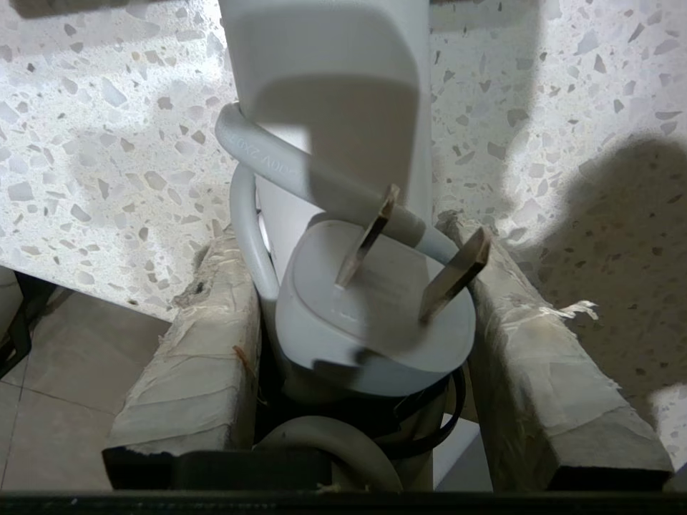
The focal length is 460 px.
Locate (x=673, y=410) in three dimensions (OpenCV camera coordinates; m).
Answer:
(0.114, 0.053, 0.164)

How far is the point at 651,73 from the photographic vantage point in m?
0.121

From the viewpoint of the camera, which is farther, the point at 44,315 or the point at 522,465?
the point at 44,315

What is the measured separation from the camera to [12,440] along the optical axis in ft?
3.905

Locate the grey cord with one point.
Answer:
(297,168)

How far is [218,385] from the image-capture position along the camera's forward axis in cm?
6.6

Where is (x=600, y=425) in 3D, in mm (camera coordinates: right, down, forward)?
(35, 23, 64)

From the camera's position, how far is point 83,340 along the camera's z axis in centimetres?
109.0

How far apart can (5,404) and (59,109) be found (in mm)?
1372

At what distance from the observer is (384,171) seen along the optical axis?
8.5 centimetres

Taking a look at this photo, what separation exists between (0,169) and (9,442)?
1.443m

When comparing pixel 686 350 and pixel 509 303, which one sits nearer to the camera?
pixel 509 303

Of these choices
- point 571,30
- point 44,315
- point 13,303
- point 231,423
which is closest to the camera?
point 231,423

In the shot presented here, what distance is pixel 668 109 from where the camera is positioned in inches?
4.92

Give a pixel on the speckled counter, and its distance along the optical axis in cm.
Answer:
(39, 143), 11.4 cm

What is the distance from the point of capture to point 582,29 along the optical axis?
11.6cm

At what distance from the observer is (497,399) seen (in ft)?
0.261

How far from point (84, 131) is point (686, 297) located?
0.181m

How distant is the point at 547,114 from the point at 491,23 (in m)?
0.028
